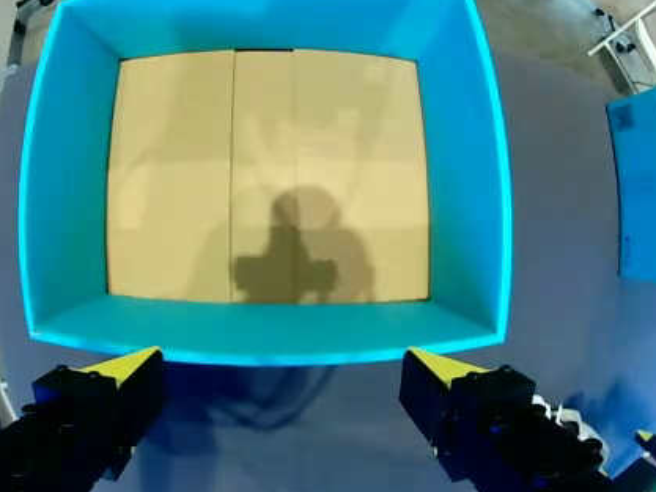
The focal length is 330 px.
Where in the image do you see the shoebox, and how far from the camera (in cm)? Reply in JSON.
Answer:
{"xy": [265, 0], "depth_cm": 23.5}

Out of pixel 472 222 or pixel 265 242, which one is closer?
pixel 472 222

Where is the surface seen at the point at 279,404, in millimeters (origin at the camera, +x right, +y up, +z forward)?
(-51, -182, 348)

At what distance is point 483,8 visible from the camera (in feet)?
3.82

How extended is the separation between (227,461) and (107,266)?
0.28 m

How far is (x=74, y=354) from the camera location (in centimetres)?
31.0

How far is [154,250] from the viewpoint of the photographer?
0.32m

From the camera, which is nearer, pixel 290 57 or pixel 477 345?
pixel 477 345

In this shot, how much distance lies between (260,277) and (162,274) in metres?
0.10

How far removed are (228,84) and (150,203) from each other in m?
0.15

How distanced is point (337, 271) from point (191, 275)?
0.15 metres

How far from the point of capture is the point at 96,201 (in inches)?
11.21

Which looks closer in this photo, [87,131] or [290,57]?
[87,131]

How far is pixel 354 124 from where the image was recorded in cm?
33.7

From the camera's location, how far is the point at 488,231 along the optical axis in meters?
0.24

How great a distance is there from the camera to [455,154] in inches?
11.33

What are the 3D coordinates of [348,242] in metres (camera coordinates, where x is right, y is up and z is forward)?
(0.021, 0.003, 0.342)

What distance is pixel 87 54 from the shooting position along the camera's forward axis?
0.736 feet
